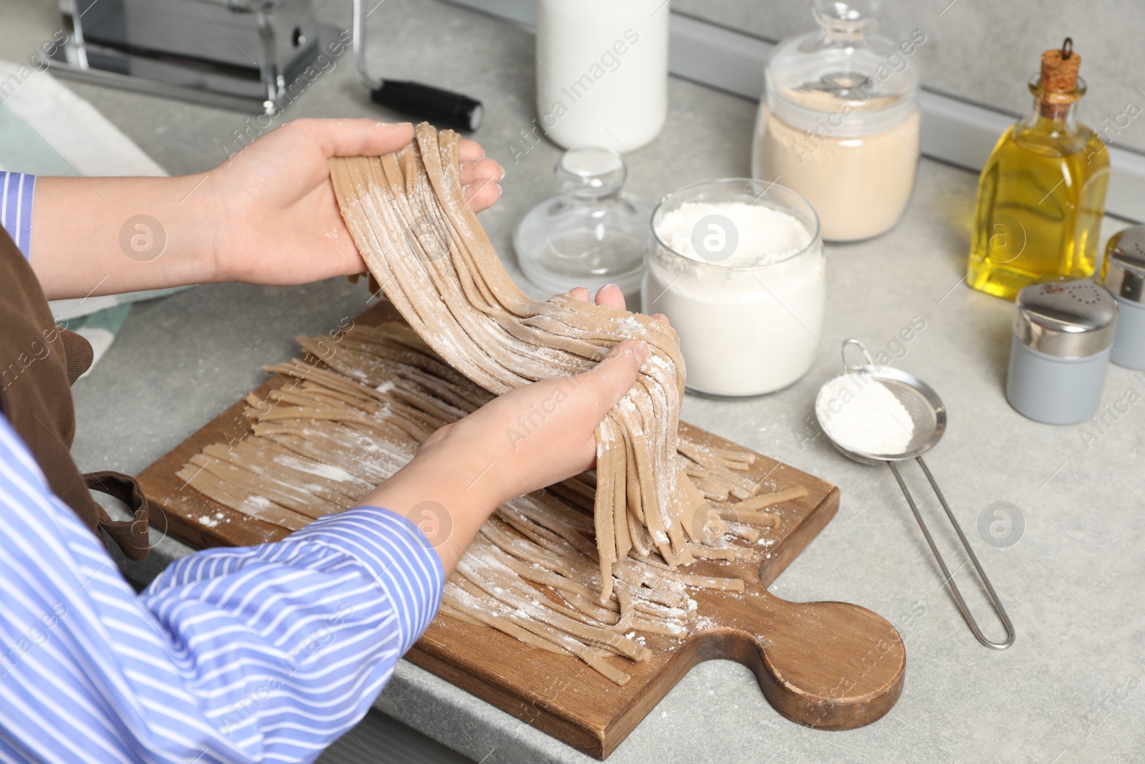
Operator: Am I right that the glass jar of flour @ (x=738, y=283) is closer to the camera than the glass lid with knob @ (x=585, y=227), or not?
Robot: Yes.
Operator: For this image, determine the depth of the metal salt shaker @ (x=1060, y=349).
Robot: 88.3 cm.
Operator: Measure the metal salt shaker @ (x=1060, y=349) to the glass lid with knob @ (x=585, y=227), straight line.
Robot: 29.2 cm.
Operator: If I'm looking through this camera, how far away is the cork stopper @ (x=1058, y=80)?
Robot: 90.3 cm.
